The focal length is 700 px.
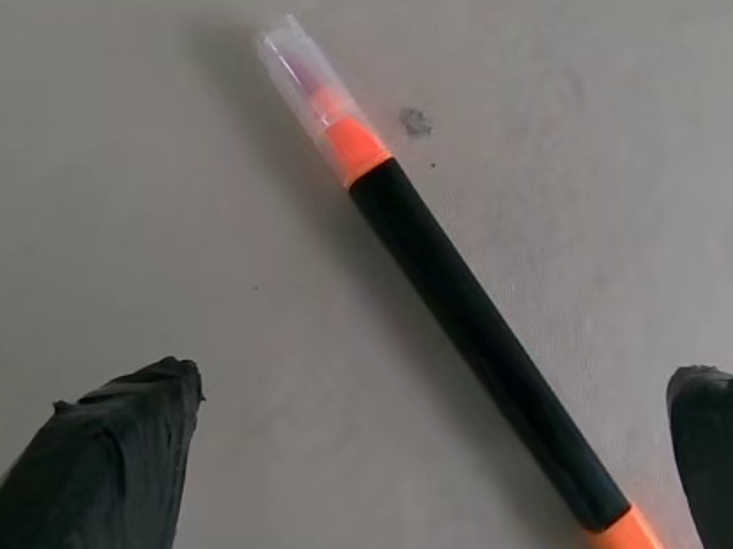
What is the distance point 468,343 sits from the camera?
0.132 m

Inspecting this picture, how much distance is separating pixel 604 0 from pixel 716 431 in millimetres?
108

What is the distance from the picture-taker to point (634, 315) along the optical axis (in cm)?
14.3

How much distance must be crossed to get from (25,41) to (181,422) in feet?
0.280

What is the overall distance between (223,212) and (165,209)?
1.1cm

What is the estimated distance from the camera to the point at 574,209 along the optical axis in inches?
5.75

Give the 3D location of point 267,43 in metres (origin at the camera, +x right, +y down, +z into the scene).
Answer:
(-0.019, -0.044, 0.137)

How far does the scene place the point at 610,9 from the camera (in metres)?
0.158

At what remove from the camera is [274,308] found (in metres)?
0.131

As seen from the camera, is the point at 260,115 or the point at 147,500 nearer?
the point at 147,500

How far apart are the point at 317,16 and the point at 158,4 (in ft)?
0.102

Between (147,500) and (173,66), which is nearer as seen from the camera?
(147,500)

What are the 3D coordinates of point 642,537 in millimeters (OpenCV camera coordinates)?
(52, 50, 127)

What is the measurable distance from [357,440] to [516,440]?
0.103 feet

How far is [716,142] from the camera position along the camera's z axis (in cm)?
15.6

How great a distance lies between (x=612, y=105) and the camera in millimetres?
153

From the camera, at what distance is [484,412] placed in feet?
0.441

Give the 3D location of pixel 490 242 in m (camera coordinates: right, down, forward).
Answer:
(0.025, -0.006, 0.141)

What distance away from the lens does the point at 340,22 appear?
0.145 m

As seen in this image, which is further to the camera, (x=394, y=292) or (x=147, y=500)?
(x=394, y=292)
